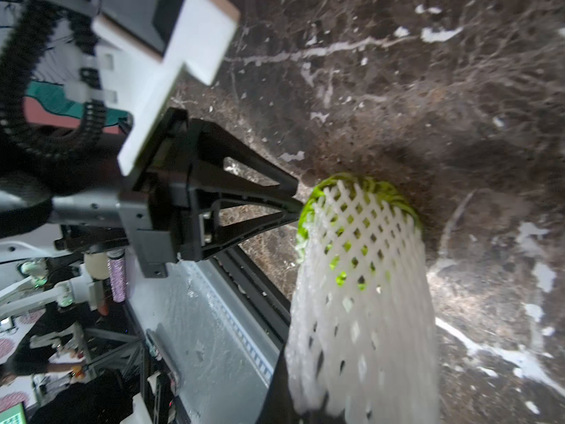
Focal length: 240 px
sensor-to-spot at (556, 193) distance (cm) = 11.3
the spot at (482, 271) z-depth (cm) = 13.9
camera range to the spot at (219, 360) (cm) = 40.1
further back: the spot at (421, 149) or the spot at (16, 304) = spot at (16, 304)
distance from camera to the spot at (517, 290) (cm) = 12.8
the spot at (286, 96) camera distance (cm) = 22.7
real distance the spot at (286, 96) to the spot at (482, 271) (cm) = 20.1
